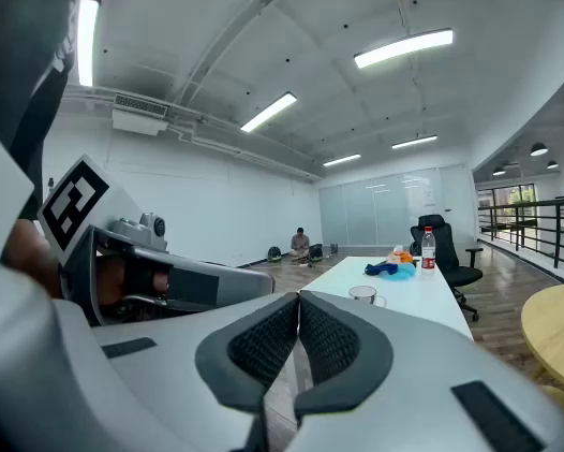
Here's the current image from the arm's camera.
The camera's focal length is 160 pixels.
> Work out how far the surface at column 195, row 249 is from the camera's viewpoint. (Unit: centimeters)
About 338 centimeters.
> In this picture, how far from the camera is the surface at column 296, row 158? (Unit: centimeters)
It's roughly 525 centimeters from the lens.
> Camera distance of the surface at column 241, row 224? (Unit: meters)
Close to 4.19 meters.
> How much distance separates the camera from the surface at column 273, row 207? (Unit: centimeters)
It's about 495 centimeters away.
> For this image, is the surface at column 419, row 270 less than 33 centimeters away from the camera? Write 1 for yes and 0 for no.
0
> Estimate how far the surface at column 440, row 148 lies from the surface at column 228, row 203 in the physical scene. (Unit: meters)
The distance is about 6.45 meters.
